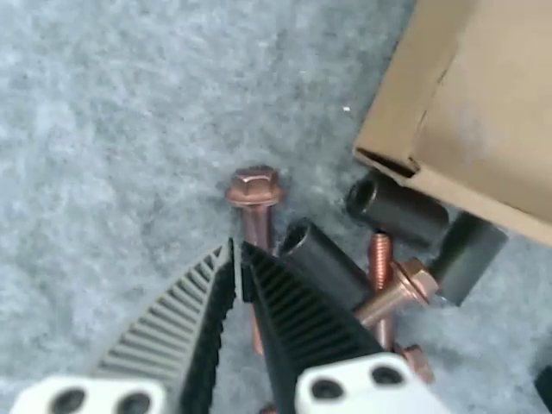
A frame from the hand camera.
The copper bolt @ <255, 191> has a depth from the camera of 130 mm.
In this image, the depth of pixel <488, 304> is roughly 167 mm.
The range from the camera to pixel <272, 128> is 138 mm.
Seen from the camera, pixel <220, 398> lies at a depth of 156 mm.
